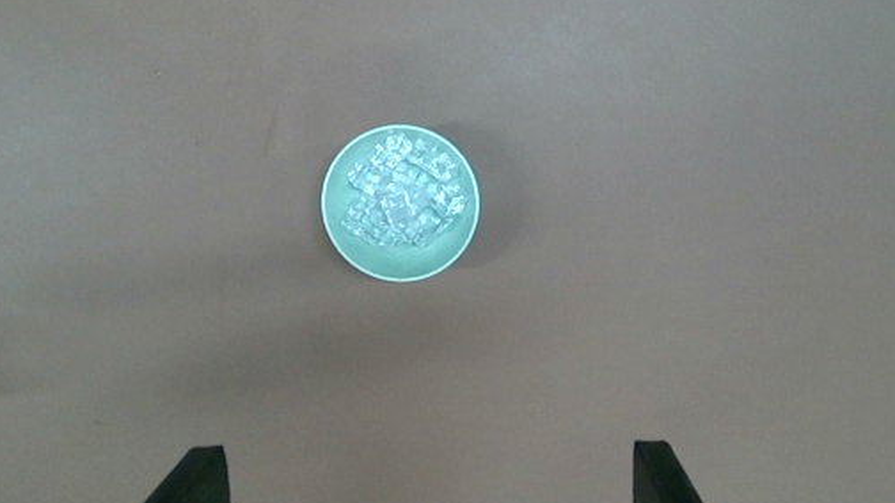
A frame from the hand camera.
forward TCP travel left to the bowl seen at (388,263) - 44.0 centimeters.
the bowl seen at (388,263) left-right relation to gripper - Left.
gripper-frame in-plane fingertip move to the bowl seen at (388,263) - Left: 6.3 centimeters, then down: 4.3 centimeters.
